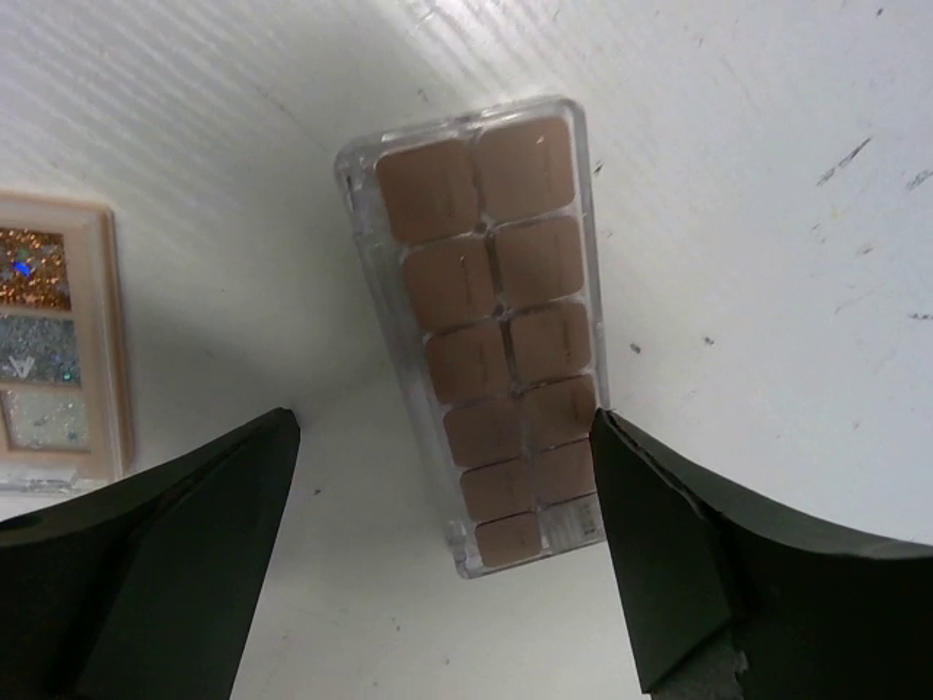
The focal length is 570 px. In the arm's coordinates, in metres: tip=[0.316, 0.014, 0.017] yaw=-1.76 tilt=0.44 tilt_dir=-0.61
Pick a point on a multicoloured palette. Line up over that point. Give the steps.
Multicoloured palette: pixel (63, 382)
Going straight down, the gripper lands at: (442, 422)
Offset right in the image ≈ -0.086 m
Offset up in the image ≈ 0.020 m
Image right, in the arm's axes = (cos(yaw), sin(yaw)) = (cos(-1.76), sin(-1.76)) = (-0.188, -0.982)
Image up, in the arm's axes = (-sin(yaw), cos(yaw)) = (0.982, -0.188)
Move = offset right * image right + offset up * image up = -0.086 * (-0.188, -0.982) + 0.020 * (0.982, -0.188) = (0.036, 0.081) m
Target = tip + move = (0.316, 0.014) + (0.036, 0.081) = (0.352, 0.095) m
Length of the move = sqrt(0.036^2 + 0.081^2) = 0.089 m
Already lined up (within 0.02 m)? 0.089 >= 0.02, so no
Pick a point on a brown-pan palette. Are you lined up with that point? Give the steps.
Brown-pan palette: pixel (471, 207)
Going straight down, the gripper lands at: (442, 422)
Offset right in the image ≈ 0.006 m
Offset up in the image ≈ 0.057 m
Image right, in the arm's axes = (cos(yaw), sin(yaw)) = (cos(-1.76), sin(-1.76)) = (-0.188, -0.982)
Image up, in the arm's axes = (-sin(yaw), cos(yaw)) = (0.982, -0.188)
Move = offset right * image right + offset up * image up = 0.006 * (-0.188, -0.982) + 0.057 * (0.982, -0.188) = (0.055, -0.017) m
Target = tip + move = (0.316, 0.014) + (0.055, -0.017) = (0.371, -0.003) m
Length of the move = sqrt(0.055^2 + (-0.017)^2) = 0.058 m
Lined up (within 0.02 m)? 0.058 >= 0.02, so no
